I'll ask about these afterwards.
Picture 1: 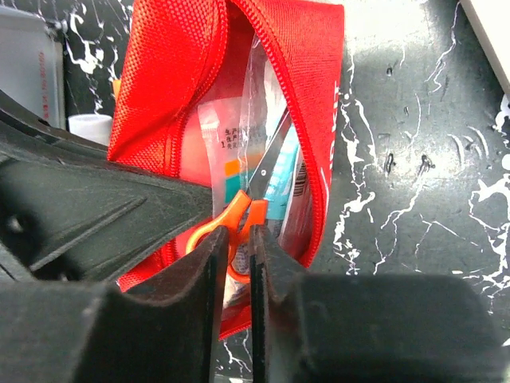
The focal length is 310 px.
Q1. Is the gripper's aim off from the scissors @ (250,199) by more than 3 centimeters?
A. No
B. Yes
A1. A

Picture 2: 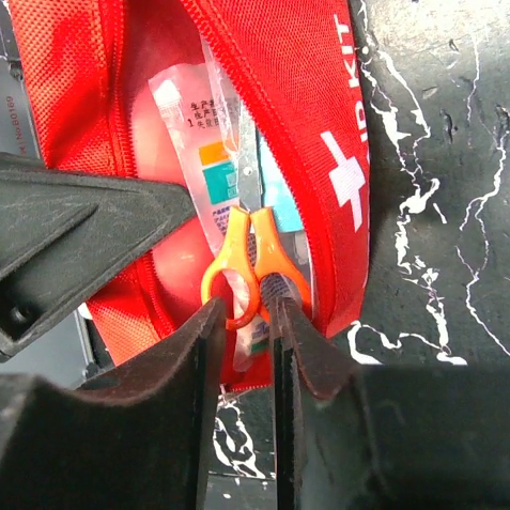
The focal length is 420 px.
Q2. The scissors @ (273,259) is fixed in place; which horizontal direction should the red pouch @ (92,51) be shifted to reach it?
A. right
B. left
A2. A

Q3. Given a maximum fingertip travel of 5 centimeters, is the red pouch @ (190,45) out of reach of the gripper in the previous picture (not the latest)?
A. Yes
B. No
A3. A

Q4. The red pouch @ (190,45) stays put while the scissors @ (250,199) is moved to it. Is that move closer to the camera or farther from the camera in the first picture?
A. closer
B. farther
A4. A

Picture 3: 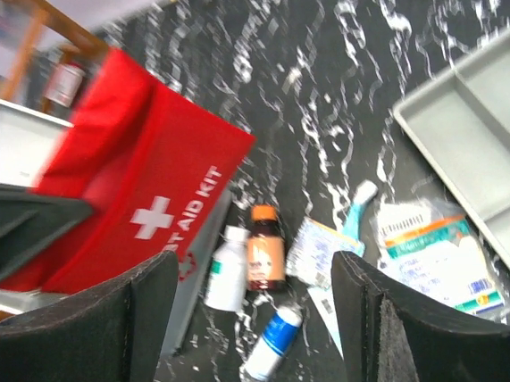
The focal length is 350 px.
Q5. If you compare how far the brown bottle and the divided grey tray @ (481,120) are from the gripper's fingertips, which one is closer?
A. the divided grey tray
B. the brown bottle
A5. B

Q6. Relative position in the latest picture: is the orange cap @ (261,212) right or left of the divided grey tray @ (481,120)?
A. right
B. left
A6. B

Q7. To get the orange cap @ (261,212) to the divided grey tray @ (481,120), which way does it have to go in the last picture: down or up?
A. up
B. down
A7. A

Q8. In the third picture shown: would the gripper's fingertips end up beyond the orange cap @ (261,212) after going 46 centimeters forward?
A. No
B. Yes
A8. B

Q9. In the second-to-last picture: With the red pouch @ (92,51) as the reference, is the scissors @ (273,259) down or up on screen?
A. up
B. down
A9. B

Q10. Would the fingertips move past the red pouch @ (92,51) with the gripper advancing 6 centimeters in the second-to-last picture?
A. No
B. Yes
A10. B

